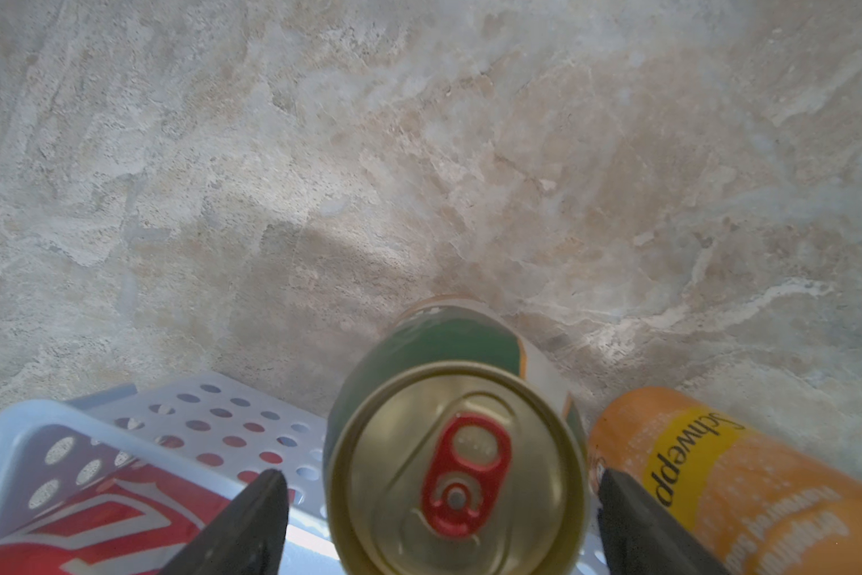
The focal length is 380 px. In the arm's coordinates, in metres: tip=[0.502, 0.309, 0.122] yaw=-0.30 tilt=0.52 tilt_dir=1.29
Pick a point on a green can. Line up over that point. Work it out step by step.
Green can: at (456, 485)
Where the gripper would land: (444, 488)
Offset right in the image ≈ 0.003 m
Offset up in the image ≈ 0.008 m
Image right, in the arm's axes = (cos(yaw), sin(yaw)) = (cos(-0.30), sin(-0.30)) = (0.955, -0.296)
Image up, in the arm's axes = (-sin(yaw), cos(yaw)) = (0.296, 0.955)
Move = offset right * image right + offset up * image up = 0.003 * (0.955, -0.296) + 0.008 * (0.296, 0.955) = (0.005, 0.007) m
Goal = tip + move = (0.502, 0.309) + (0.005, 0.007) = (0.507, 0.316) m
Length of the move = sqrt(0.005^2 + 0.007^2) = 0.009 m
Lined up before moving (within 0.02 m)? 0.009 < 0.02, so yes
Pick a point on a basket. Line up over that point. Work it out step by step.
Basket: at (226, 432)
Where the gripper would land: (444, 488)
Offset right in the image ≈ -0.081 m
Offset up in the image ≈ -0.004 m
Image right, in the arm's axes = (cos(yaw), sin(yaw)) = (cos(-0.30), sin(-0.30)) = (0.955, -0.296)
Image up, in the arm's axes = (-sin(yaw), cos(yaw)) = (0.296, 0.955)
Move = offset right * image right + offset up * image up = -0.081 * (0.955, -0.296) + (-0.004) * (0.296, 0.955) = (-0.079, 0.020) m
Goal = tip + move = (0.502, 0.309) + (-0.079, 0.020) = (0.423, 0.329) m
Length of the move = sqrt((-0.079)^2 + 0.020^2) = 0.081 m
Lined up before moving (within 0.02 m)? 0.081 >= 0.02, so no
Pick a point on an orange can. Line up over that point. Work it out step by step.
Orange can: at (800, 529)
Where the gripper would land: (444, 488)
Offset right in the image ≈ 0.086 m
Offset up in the image ≈ -0.007 m
Image right, in the arm's axes = (cos(yaw), sin(yaw)) = (cos(-0.30), sin(-0.30)) = (0.955, -0.296)
Image up, in the arm's axes = (-sin(yaw), cos(yaw)) = (0.296, 0.955)
Move = offset right * image right + offset up * image up = 0.086 * (0.955, -0.296) + (-0.007) * (0.296, 0.955) = (0.080, -0.032) m
Goal = tip + move = (0.502, 0.309) + (0.080, -0.032) = (0.582, 0.277) m
Length of the move = sqrt(0.080^2 + (-0.032)^2) = 0.086 m
Lined up before moving (within 0.02 m)? 0.086 >= 0.02, so no
